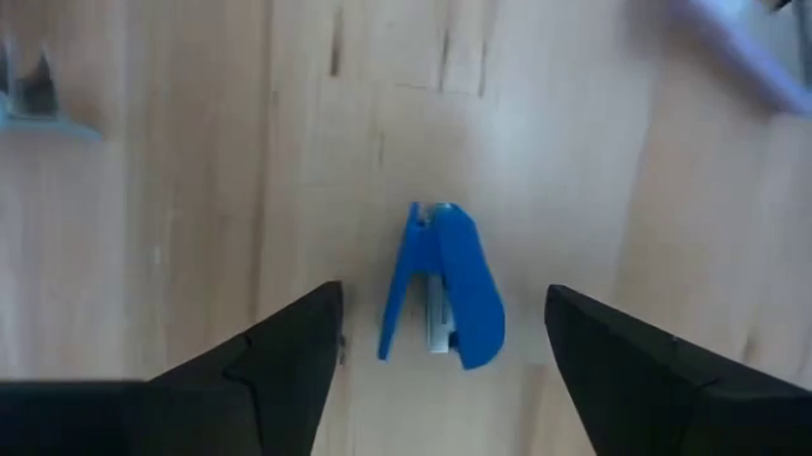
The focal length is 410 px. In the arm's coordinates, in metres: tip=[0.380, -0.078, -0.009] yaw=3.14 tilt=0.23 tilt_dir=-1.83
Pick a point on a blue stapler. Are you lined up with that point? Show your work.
Blue stapler: at (443, 285)
Going straight down, the gripper lands at: (447, 300)
Error right in the image ≈ -0.003 m
Error up in the image ≈ 0.007 m
Image right, in the arm's axes = (cos(yaw), sin(yaw)) = (cos(3.14), sin(3.14)) = (-1.000, 0.002)
Image up, in the arm's axes = (-sin(yaw), cos(yaw)) = (-0.002, -1.000)
Move = error right × image right + error up × image up = -0.003 × (-1.000, 0.002) + 0.007 × (-0.002, -1.000) = (0.003, -0.007) m
Goal = tip + move = (0.380, -0.078) + (0.003, -0.007) = (0.383, -0.085) m
Length of the move = √(0.003² + (-0.007)²) = 0.008 m
Lined up (within 0.02 m)? 0.008 < 0.02, so yes
